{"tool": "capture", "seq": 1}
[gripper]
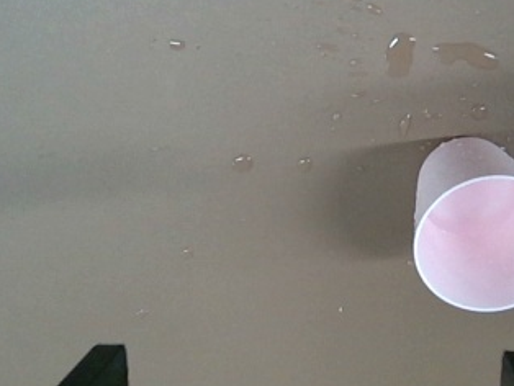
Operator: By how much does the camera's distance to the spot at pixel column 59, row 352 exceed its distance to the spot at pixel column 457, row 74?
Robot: 4.9 in
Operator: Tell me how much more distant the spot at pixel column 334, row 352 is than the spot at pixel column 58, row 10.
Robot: 3.1 in
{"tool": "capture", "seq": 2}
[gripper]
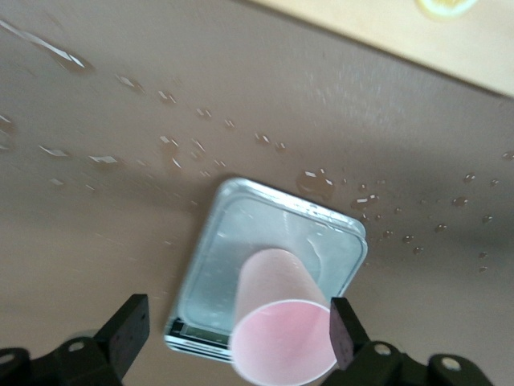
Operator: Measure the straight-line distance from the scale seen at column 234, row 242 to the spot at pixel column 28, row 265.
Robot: 8.3 in
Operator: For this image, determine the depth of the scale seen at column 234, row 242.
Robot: 10.5 in
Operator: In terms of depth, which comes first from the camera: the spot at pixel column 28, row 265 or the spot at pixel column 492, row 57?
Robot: The spot at pixel column 492, row 57
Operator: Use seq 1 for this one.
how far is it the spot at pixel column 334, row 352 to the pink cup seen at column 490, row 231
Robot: 5.7 in
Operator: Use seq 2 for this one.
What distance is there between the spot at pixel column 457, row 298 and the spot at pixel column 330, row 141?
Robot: 9.8 in
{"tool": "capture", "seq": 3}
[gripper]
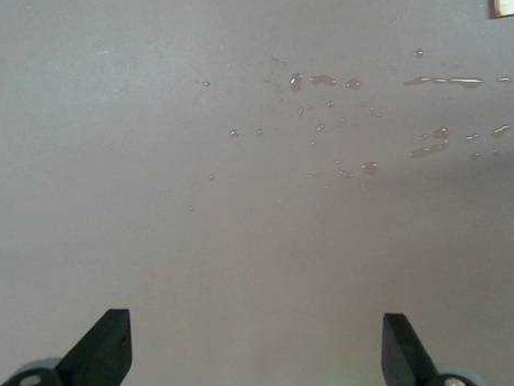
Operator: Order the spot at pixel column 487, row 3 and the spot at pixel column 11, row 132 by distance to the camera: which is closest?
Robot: The spot at pixel column 487, row 3
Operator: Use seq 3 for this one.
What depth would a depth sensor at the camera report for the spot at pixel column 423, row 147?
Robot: 23.9 in
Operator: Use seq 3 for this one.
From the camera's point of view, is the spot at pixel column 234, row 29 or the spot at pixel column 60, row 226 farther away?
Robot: The spot at pixel column 60, row 226
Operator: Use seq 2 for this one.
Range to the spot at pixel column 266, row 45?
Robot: 9.8 in
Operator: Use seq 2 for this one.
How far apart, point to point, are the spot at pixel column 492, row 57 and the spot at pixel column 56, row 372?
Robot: 13.8 in
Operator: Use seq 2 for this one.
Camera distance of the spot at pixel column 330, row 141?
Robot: 11.1 in
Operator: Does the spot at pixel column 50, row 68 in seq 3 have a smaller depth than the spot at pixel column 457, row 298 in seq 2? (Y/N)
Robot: N
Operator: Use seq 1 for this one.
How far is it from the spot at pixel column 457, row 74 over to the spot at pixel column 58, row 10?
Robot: 9.0 in
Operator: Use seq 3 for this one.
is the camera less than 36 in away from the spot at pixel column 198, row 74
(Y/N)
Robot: Y
